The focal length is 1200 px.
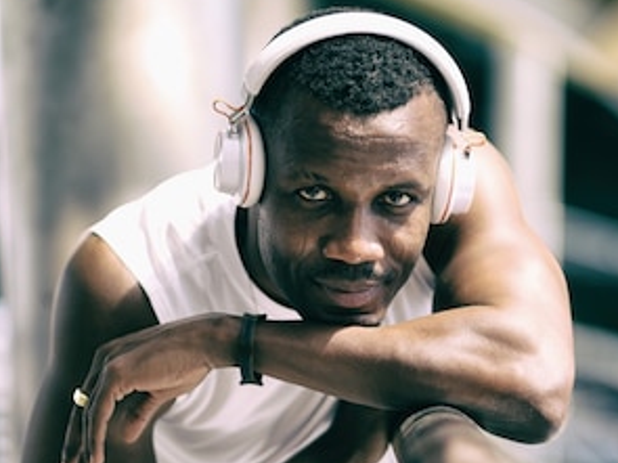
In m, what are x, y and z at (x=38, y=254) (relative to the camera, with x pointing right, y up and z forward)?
(-0.55, -0.05, 2.47)

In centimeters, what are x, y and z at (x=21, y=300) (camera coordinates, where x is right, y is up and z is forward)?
(-59, -14, 251)

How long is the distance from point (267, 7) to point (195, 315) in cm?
689

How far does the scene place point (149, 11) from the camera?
2.45 meters

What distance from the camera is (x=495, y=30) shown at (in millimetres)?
13587

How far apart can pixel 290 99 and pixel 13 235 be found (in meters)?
1.33

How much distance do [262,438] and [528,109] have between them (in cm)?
1388

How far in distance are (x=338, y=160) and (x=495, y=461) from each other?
0.48m

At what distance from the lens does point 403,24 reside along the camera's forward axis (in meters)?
1.37

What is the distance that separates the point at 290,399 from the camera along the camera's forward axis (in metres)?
1.61

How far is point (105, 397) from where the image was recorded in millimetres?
1354

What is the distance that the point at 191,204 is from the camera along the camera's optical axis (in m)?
1.64

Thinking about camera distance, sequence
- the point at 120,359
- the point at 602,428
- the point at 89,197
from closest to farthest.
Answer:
the point at 120,359
the point at 89,197
the point at 602,428

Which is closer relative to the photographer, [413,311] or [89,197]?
[413,311]

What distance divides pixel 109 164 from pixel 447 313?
4.05 feet

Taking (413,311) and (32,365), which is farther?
(32,365)

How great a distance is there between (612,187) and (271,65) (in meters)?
16.6

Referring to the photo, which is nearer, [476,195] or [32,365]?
[476,195]

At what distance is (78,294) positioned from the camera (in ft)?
5.00

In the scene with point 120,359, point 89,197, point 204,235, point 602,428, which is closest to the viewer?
point 120,359

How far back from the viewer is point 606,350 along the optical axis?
1741 centimetres

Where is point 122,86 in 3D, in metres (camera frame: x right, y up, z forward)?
(-0.37, 0.29, 2.41)

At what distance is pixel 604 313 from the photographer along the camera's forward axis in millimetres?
18044
